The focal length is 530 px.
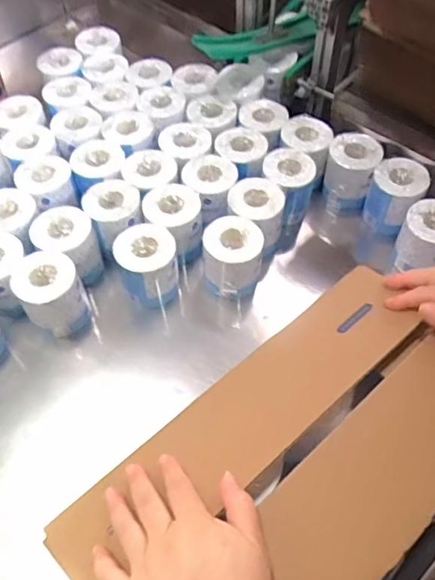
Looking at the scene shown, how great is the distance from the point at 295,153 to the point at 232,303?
0.330 meters

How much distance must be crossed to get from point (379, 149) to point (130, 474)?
874 millimetres

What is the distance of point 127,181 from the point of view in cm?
97.6

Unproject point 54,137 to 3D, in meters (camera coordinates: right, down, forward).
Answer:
(-0.317, -0.298, 1.057)

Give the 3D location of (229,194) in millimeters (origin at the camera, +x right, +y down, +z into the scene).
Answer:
(22, -172, 967)

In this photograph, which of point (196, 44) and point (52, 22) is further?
point (52, 22)

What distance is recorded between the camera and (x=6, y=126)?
3.600ft

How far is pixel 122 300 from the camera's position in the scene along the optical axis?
1.009 meters

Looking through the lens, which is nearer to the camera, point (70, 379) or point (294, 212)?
point (70, 379)

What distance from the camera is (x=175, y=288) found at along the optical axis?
94.9 centimetres

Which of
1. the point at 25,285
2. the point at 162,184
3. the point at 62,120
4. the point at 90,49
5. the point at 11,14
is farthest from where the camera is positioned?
the point at 11,14

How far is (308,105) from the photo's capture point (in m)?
1.196

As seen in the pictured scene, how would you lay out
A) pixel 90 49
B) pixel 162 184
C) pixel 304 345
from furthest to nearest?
1. pixel 90 49
2. pixel 162 184
3. pixel 304 345

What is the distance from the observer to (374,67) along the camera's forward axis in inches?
44.25

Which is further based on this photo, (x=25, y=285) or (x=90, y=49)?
(x=90, y=49)

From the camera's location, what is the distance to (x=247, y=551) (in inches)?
13.79

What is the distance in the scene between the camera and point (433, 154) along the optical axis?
40.42 inches

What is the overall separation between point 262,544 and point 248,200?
68.7 centimetres

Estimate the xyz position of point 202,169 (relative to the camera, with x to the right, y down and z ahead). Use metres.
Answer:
(-0.026, -0.224, 0.994)

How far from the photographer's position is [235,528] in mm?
363

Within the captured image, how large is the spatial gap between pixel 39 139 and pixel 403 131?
2.329ft

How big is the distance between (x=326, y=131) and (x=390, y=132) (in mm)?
128

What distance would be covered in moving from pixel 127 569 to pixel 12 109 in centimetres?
98.3
